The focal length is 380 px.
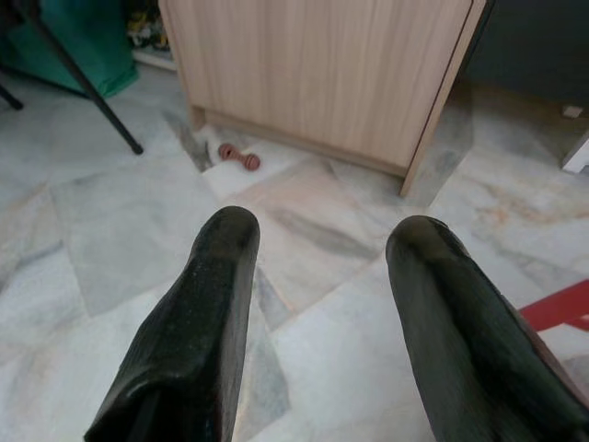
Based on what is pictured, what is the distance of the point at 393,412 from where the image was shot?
0.615 m

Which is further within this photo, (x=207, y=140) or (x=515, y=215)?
(x=207, y=140)

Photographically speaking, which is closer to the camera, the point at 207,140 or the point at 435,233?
the point at 435,233

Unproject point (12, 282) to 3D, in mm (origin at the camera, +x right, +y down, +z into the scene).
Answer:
(-570, 126, 737)

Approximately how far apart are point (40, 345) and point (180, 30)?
2.189 ft

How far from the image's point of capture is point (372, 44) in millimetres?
640

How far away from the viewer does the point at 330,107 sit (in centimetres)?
77.6

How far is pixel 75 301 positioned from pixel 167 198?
0.284 meters

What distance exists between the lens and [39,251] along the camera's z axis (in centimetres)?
77.8

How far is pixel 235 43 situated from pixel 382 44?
29.7 cm

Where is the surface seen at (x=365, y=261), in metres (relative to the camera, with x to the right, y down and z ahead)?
(0.144, 0.088, 0.785)

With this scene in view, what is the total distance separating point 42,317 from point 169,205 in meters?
0.325

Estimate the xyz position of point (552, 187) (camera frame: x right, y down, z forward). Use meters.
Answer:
(0.647, -0.080, 0.934)

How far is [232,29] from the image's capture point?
0.721 metres

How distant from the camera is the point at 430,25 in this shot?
0.581 m

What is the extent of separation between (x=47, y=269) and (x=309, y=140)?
624 mm

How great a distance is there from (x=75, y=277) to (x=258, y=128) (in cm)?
52.4

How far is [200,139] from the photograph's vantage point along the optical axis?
3.203 ft

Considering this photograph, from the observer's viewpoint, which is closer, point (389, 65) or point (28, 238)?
point (389, 65)

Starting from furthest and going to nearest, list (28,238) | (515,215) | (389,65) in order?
1. (515,215)
2. (28,238)
3. (389,65)

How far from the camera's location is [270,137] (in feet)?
3.115

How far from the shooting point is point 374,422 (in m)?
0.606

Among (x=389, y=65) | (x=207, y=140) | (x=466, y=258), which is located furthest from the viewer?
(x=207, y=140)
